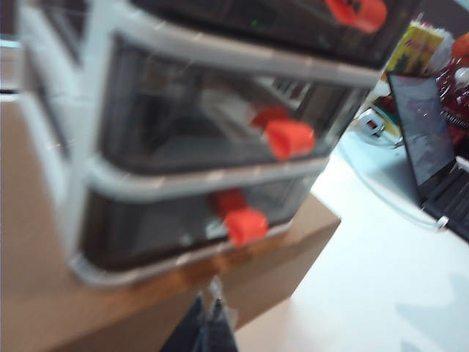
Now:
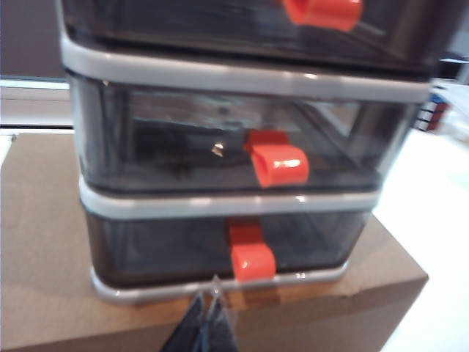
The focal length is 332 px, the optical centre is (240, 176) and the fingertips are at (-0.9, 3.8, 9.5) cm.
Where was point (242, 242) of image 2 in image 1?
[233, 210]
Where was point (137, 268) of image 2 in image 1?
[143, 248]
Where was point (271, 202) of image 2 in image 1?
[265, 172]
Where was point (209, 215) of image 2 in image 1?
[219, 189]
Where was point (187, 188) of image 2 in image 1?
[204, 164]
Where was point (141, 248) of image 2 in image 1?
[150, 228]
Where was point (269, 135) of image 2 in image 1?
[276, 111]
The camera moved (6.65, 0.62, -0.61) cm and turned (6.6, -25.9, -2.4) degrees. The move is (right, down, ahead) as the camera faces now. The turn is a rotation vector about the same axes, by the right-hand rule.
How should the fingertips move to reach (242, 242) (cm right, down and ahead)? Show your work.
Match in image 1: (233, 210)
Lens distortion: small
Without the rotation = (233, 210) rotated by (-6.6, 25.9, 2.4) degrees = (392, 259)
Shift in x = 392 - 242 = 150 px
Pixels from centre = 392 - 240 = 152 px
Depth = (focal length × move right - pixels from centre × move ahead) / shift = (332 × 6.65 - 152 × (-0.61)) / 150 = (2207.8 - (-92.72)) / 150 = 2300.52 / 150 = 15.3 cm
Right of the camera = (x - centre x) × depth / focal length = (242 - 240) × 15.3 / 332 = 0.1 cm
Down from the camera = (y - centre y) × depth / focal length = (242 - 176) × 15.3 / 332 = 3.0 cm
Offset = (right, down, depth) - fingertips = (0.1, 3.0, 15.3) - (-0.9, 3.8, 9.5) = (1.0, -0.8, 5.8) cm
Between the fingers? no
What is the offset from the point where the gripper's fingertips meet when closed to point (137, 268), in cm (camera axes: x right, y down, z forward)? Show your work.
Match in image 1: (143, 248)
Lens distortion: small
Without the rotation = (143, 248) rotated by (-6.6, 25.9, 2.4) degrees = (292, 286)
Shift in x = 292 - 137 = 155 px
Pixels from centre = 292 - 240 = 52 px
Depth = (focal length × move right - pixels from centre × move ahead) / shift = (332 × 6.65 - 52 × (-0.61)) / 155 = (2207.8 - (-31.72)) / 155 = 2239.52 / 155 = 14.4 cm
Right of the camera = (x - centre x) × depth / focal length = (137 - 240) × 14.4 / 332 = -4.5 cm
Down from the camera = (y - centre y) × depth / focal length = (268 - 176) × 14.4 / 332 = 4.0 cm
Offset = (right, down, depth) - fingertips = (-4.5, 4.0, 14.4) - (-0.9, 3.8, 9.5) = (-3.6, 0.2, 4.9) cm
Between the fingers? no
